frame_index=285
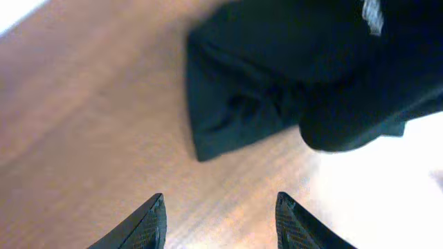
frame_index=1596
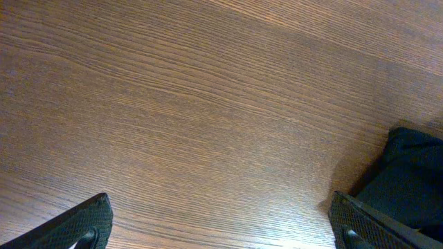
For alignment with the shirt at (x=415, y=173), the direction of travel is right.
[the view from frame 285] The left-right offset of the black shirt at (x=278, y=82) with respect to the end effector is 3.4 inches to the right.
